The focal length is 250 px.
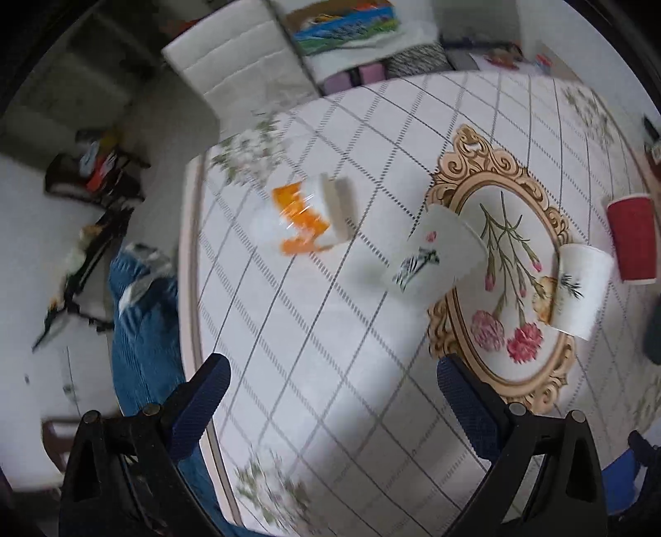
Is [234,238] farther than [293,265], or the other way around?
[234,238]

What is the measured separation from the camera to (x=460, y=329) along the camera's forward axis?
0.249 metres

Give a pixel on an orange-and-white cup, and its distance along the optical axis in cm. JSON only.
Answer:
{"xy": [308, 215], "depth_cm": 24.0}

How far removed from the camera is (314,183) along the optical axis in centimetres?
23.6

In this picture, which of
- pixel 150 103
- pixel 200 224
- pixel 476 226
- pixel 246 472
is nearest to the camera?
pixel 476 226

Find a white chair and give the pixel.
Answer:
[244,66]

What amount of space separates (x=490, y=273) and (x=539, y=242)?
3.33 inches

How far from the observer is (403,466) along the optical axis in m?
0.241

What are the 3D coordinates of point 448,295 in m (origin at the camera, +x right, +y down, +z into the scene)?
(0.127, 0.016, 0.258)

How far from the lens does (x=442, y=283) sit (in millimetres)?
212

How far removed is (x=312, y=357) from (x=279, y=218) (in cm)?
16.3

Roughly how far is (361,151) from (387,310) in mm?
212

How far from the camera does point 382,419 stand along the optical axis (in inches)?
10.16

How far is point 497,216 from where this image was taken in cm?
25.1

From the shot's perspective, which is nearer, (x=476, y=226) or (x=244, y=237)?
(x=476, y=226)

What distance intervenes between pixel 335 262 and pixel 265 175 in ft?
0.578

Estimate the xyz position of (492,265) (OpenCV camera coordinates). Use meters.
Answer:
(0.182, -0.017, 0.247)

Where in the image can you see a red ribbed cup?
[632,238]

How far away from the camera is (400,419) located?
25.3 cm

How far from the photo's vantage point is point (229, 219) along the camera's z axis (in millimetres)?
353
